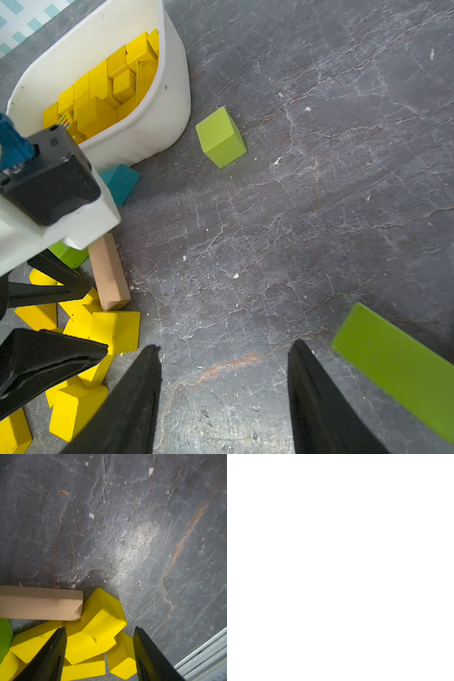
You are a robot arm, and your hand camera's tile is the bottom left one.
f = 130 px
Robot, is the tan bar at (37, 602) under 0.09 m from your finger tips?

Yes.

